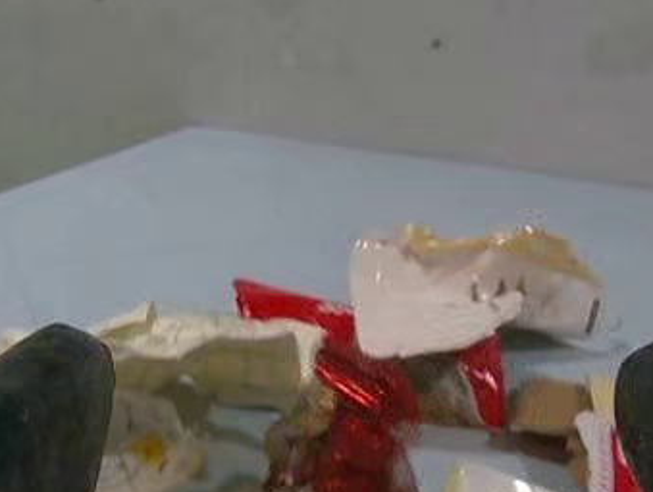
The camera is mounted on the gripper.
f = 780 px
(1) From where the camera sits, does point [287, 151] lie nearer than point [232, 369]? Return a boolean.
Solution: false
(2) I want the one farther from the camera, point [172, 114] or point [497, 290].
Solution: point [172, 114]
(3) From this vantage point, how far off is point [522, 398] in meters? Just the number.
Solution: 0.320
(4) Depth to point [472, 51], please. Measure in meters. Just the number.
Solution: 0.886
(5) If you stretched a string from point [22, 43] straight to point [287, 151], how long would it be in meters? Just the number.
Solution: 0.343
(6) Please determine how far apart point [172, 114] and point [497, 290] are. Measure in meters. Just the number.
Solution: 0.627
